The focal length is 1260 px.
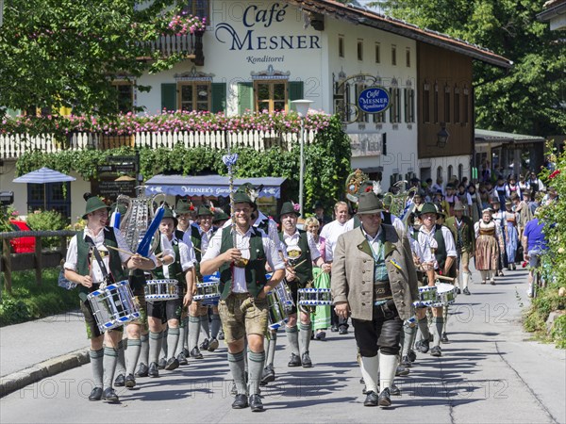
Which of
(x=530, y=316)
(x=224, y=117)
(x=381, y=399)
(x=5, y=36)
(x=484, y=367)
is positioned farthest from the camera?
(x=224, y=117)

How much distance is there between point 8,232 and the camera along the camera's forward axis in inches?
766

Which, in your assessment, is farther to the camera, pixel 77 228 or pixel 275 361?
pixel 77 228

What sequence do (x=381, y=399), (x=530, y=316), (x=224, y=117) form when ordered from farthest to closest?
(x=224, y=117) → (x=530, y=316) → (x=381, y=399)

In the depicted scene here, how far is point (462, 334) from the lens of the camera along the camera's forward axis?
1831 centimetres

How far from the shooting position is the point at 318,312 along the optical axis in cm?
1722

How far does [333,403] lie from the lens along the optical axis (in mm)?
11680

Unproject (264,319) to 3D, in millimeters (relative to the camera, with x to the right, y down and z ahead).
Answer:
(-168, 988, 11508)

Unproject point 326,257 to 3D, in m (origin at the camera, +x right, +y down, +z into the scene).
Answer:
(0.56, 0.58, 15.97)

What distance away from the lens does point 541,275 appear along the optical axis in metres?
18.3

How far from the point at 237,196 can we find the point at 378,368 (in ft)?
6.72

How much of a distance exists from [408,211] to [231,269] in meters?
3.58

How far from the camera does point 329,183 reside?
1389 inches

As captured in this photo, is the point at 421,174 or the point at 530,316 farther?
the point at 421,174

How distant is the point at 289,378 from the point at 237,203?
2.79 metres

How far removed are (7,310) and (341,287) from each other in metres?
8.39

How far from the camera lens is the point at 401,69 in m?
45.5

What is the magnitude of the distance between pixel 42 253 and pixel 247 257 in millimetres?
10925

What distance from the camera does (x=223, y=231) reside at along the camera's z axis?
11.6 metres

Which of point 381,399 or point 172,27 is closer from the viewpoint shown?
point 381,399

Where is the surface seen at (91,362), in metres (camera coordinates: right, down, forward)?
(-1.83, 1.44, 12.08)

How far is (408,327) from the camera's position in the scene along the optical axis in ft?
46.3

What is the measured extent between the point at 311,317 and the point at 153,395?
3.66m
